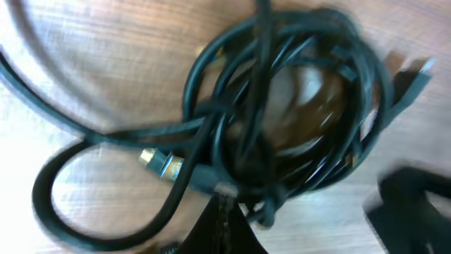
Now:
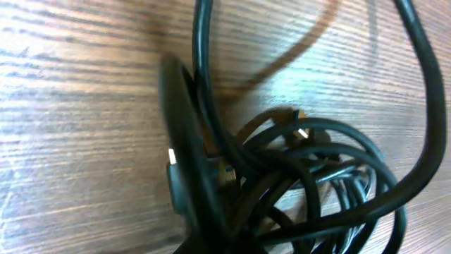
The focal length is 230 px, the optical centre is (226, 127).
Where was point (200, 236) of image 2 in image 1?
on the gripper
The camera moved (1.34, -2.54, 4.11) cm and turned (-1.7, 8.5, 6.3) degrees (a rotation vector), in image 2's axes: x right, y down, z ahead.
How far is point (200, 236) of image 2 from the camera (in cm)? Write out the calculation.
In image 1: it moves with the camera, so can't triangulate
Depth by eye ≈ 6.2 cm
